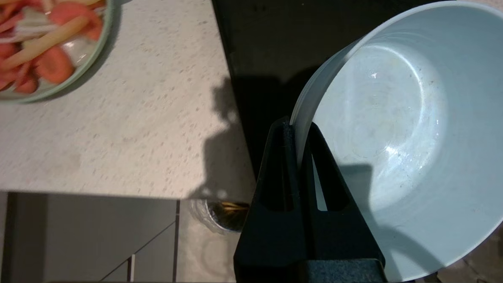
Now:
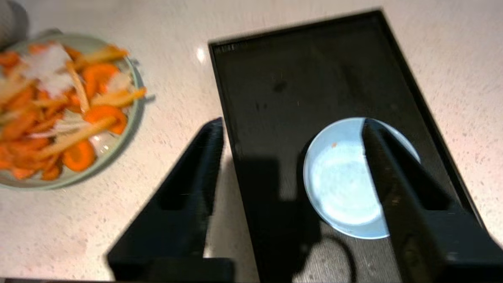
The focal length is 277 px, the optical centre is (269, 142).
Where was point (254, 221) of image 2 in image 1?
[252, 137]
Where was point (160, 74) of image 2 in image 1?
out of view
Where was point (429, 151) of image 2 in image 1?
hidden
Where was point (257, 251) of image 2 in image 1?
[255, 166]
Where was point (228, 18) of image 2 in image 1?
out of view
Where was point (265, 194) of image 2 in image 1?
[264, 108]
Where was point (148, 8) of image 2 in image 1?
out of view
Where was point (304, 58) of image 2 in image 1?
out of view
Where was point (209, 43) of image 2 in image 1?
out of view
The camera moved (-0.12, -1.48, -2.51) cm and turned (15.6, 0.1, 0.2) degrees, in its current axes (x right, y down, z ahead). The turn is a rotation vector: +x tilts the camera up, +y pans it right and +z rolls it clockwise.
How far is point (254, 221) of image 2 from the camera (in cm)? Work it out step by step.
Match in image 1: (252, 137)
Lens distortion: small
Corrected for the turn = (252, 137) rotated by (-15.6, -0.1, -0.2) degrees = (251, 214)
Parallax in y = 214 - 221 = -7 px, too small to triangulate
Depth ≈ 29.9 cm
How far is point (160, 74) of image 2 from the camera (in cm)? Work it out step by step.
Match in image 1: out of view, so can't triangulate
Depth ≈ 35.0 cm
